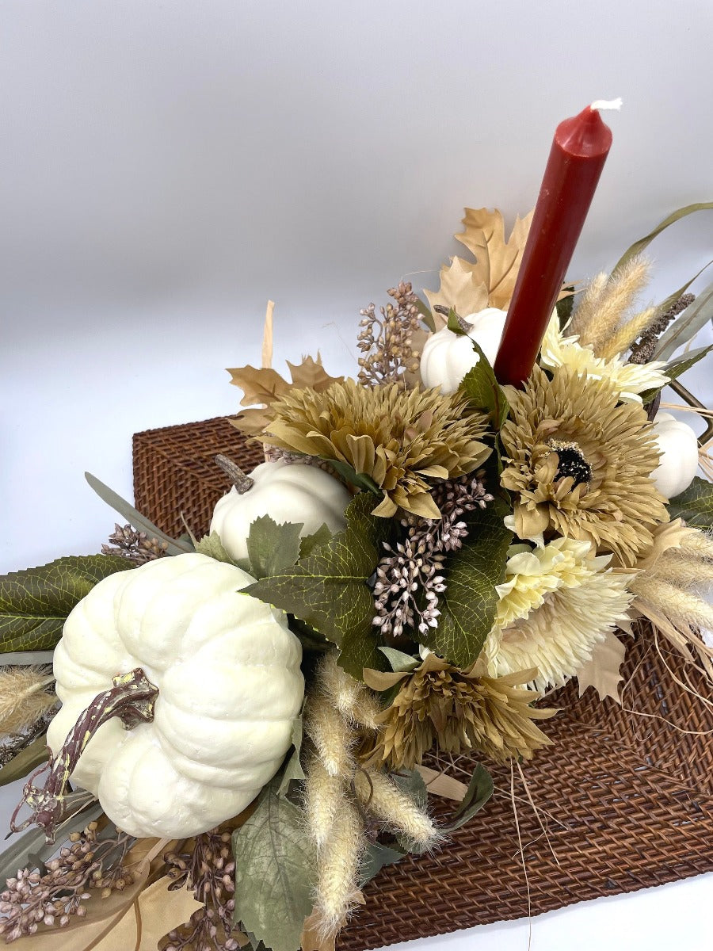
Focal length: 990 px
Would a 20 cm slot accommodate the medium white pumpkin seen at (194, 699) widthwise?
Yep

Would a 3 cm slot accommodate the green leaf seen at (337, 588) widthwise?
Nope

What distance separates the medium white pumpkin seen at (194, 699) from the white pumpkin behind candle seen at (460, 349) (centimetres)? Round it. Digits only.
25

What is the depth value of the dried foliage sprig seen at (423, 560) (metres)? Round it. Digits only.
0.52

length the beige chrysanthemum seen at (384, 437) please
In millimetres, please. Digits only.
109

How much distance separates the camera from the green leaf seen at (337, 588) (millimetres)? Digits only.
490

